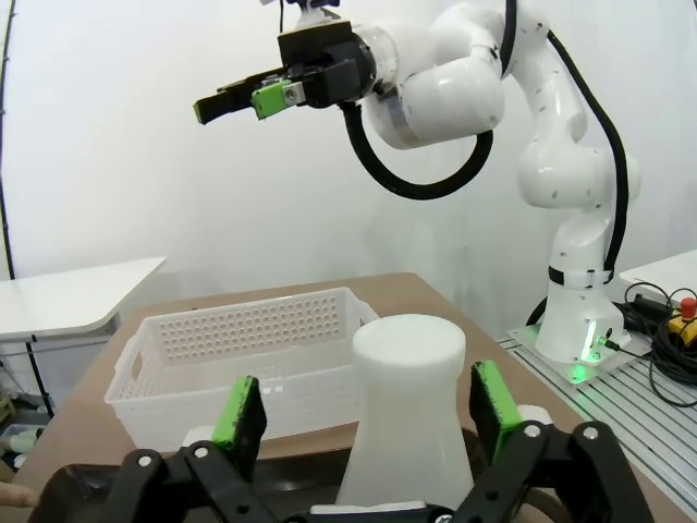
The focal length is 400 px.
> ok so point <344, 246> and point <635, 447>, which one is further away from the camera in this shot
Point <344, 246>.
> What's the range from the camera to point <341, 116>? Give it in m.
~1.25m.
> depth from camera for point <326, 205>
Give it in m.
~1.33m.
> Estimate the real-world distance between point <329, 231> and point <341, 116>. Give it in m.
~0.40m.
